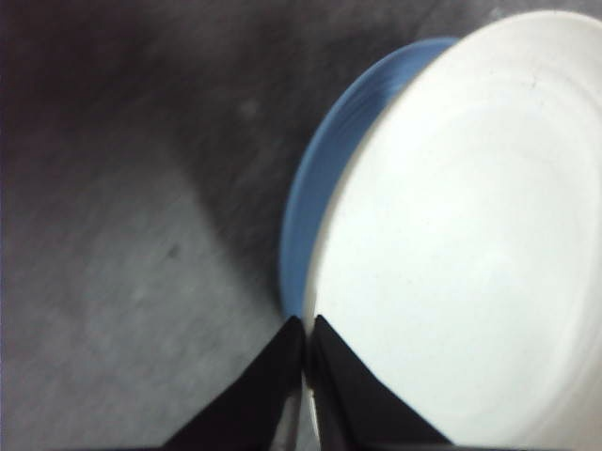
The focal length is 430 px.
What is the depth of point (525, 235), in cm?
19.4
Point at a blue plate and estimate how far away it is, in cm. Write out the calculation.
Pixel: (350, 117)
Edges: (279, 274), (409, 45)
Size in the image = √((409 - 279)² + (274 - 45)²) = 263 px
Physical size ≈ 12.3 cm
Distance from the camera = focal length · physical size / size in the image = 430 · 12.3 / 263 = 20.1 cm
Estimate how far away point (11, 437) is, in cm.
16.4
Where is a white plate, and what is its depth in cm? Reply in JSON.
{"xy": [456, 272], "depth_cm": 17.6}
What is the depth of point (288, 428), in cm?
9.4
